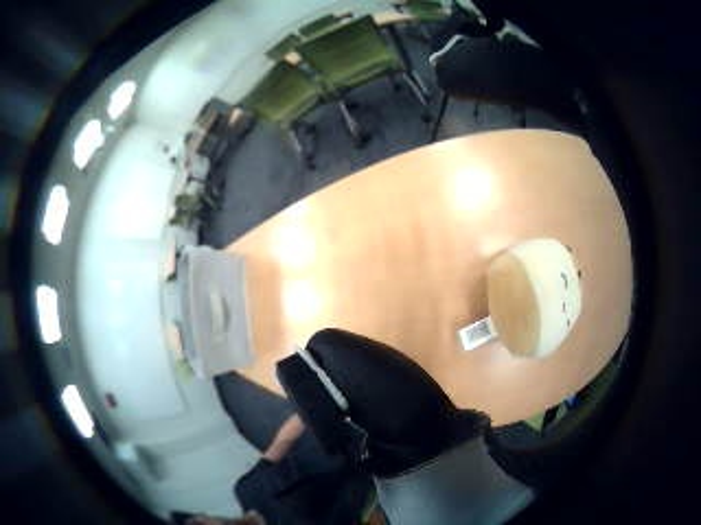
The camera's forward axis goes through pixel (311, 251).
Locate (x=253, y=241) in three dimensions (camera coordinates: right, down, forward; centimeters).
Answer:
(-16.1, -2.7, 45.0)

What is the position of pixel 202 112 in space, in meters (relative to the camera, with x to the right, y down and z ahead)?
(-1.734, -2.215, 1.875)

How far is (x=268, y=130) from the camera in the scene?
193.4 cm

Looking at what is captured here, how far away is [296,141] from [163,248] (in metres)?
2.564

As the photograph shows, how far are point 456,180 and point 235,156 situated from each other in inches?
118.61

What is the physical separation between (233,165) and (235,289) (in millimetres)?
2631

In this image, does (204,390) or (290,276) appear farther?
(204,390)

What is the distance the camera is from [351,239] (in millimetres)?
272

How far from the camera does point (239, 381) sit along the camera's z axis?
167.3 centimetres

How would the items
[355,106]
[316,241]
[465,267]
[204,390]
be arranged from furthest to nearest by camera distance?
[204,390] > [355,106] > [316,241] > [465,267]

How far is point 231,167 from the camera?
2391mm

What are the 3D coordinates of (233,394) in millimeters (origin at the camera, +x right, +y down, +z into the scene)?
(-1097, 2014, 1759)

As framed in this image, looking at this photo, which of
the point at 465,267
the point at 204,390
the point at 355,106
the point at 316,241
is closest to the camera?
the point at 465,267

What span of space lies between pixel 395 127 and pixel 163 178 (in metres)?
3.615

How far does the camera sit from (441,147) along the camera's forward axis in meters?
0.184

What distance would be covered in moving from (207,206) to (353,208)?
121.85 inches

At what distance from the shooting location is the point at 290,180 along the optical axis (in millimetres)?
1477

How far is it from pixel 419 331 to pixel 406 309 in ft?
0.122

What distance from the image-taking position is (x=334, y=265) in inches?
11.42

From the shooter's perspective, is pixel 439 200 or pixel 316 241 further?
pixel 316 241

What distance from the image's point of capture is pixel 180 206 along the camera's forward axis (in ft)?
6.916

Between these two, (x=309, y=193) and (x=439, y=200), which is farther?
(x=309, y=193)

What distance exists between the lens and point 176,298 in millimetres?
2120
